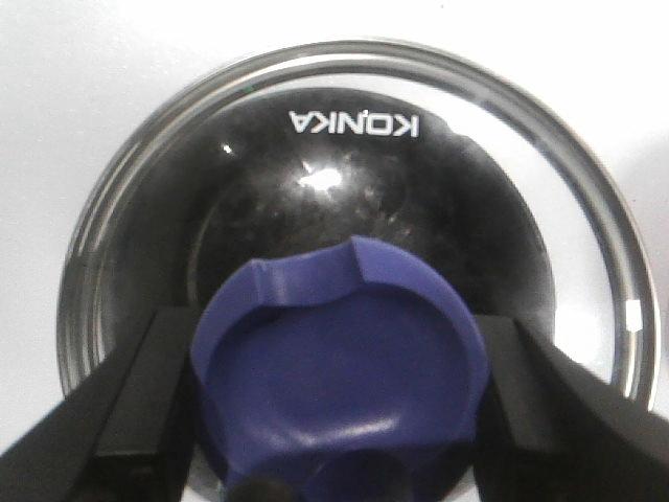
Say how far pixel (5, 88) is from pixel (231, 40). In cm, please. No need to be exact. 13 cm
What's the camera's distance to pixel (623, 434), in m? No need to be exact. 0.07 m
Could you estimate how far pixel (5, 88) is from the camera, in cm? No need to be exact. 28 cm
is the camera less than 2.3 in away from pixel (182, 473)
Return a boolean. false
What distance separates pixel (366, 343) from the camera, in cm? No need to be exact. 9 cm
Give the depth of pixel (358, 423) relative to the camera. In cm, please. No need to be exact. 8 cm
